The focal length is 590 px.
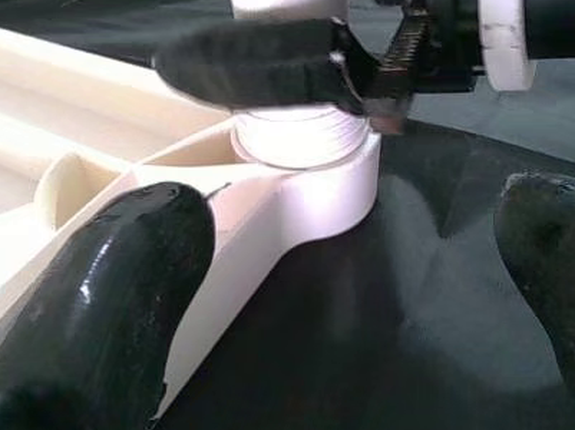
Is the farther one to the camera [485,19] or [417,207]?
[417,207]

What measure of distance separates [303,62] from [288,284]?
95mm

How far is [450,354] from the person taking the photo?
0.592ft

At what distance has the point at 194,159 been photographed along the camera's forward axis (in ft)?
0.659

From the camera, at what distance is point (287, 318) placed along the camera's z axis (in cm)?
19.9

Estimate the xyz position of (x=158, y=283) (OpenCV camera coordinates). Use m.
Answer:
(-0.017, 0.009, 0.078)

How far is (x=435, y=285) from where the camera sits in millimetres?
201

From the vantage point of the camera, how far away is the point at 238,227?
0.177m

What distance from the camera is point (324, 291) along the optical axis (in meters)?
0.205

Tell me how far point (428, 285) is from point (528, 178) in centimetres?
11.1

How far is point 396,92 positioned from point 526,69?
3.7cm

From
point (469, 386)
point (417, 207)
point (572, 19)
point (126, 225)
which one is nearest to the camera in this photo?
point (126, 225)

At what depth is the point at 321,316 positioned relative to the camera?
19.8 centimetres

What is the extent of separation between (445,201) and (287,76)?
11.2 cm

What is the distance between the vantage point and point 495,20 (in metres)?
0.134

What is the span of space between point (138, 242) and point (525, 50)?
0.109 meters

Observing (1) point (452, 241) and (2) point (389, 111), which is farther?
(1) point (452, 241)

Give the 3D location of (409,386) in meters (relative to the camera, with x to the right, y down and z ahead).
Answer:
(0.036, 0.051, 0.175)

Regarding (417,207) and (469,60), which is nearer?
(469,60)

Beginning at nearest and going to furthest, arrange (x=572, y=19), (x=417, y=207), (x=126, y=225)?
(x=126, y=225) → (x=572, y=19) → (x=417, y=207)

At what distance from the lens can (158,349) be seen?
0.256 ft

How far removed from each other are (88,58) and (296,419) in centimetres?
18.6

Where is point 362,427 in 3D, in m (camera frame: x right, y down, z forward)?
(0.021, 0.061, 0.168)
